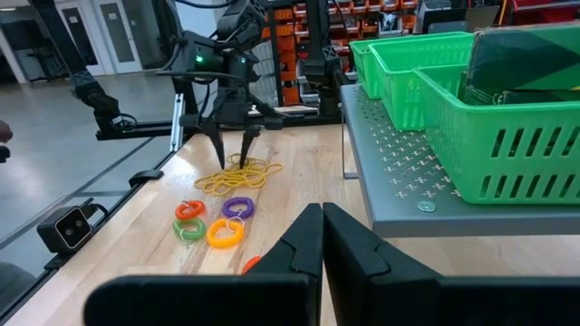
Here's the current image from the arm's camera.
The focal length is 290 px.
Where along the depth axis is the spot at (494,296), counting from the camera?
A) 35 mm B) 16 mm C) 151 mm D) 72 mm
A)
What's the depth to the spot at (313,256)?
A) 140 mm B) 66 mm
B)
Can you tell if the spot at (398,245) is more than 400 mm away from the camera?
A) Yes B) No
B)
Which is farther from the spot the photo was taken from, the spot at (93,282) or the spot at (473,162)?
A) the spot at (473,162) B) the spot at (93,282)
B)
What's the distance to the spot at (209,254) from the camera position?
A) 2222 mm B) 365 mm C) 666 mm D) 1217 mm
B)
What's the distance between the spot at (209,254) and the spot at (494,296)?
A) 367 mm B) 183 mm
A)
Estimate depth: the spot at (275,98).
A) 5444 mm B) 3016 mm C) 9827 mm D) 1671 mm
B)
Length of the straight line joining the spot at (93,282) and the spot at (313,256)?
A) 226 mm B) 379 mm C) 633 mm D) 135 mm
B)
